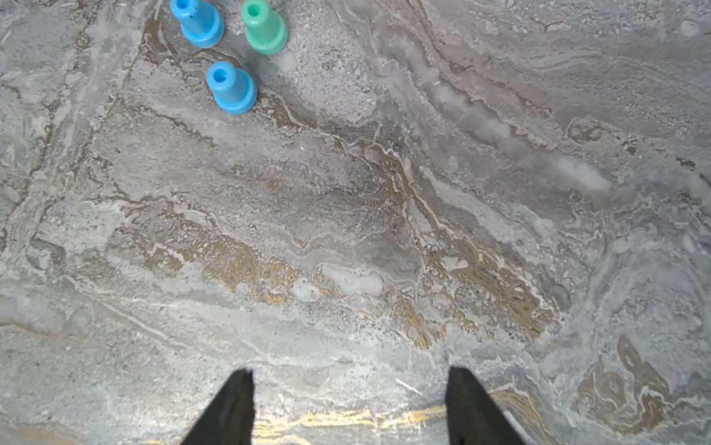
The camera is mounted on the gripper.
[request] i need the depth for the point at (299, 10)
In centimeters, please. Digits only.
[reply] 25
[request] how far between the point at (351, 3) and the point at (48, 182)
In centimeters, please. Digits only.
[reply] 23
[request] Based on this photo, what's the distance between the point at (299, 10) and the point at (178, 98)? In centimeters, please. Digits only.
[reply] 10
